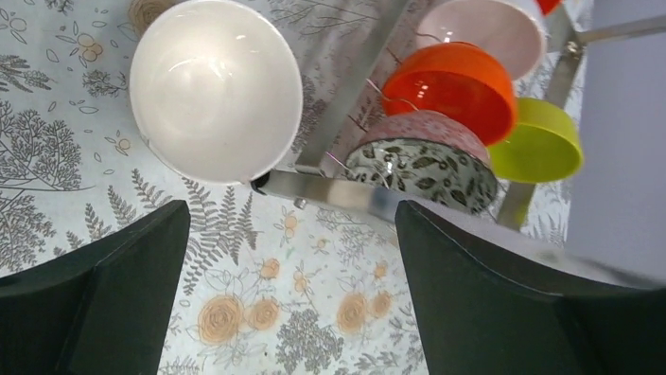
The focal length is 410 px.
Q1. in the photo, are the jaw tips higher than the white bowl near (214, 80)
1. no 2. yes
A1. 1

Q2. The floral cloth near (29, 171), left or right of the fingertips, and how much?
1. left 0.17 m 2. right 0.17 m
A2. 1

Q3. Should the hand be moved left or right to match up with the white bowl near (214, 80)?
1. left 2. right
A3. 1

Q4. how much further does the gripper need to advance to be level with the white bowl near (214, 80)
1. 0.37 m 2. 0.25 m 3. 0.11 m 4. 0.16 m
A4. 4

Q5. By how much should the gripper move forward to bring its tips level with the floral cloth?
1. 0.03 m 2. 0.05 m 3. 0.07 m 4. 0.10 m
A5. 3

